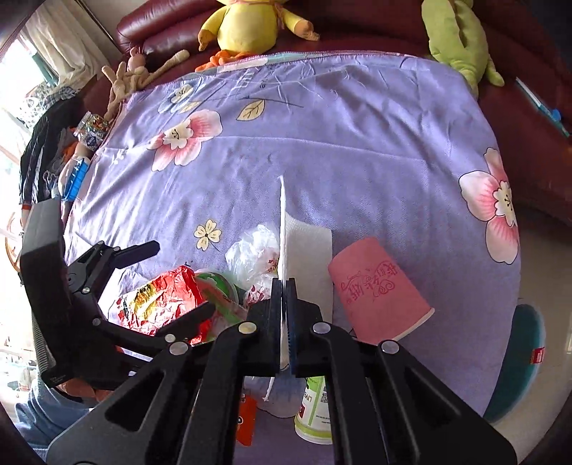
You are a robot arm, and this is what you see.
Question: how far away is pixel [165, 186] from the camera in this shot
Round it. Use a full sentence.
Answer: The distance between the camera and pixel [165, 186] comes out to 0.31 meters.

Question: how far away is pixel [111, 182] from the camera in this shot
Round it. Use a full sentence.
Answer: From where the picture was taken, pixel [111, 182] is about 0.37 meters away.

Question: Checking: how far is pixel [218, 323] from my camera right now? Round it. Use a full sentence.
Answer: Pixel [218, 323] has a depth from the camera of 0.18 meters.

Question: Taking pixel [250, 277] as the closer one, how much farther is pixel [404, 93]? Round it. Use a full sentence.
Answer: In this image, pixel [404, 93] is behind pixel [250, 277] by roughly 0.07 meters.

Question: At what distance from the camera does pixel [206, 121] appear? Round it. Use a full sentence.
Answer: The distance from the camera to pixel [206, 121] is 0.32 meters.

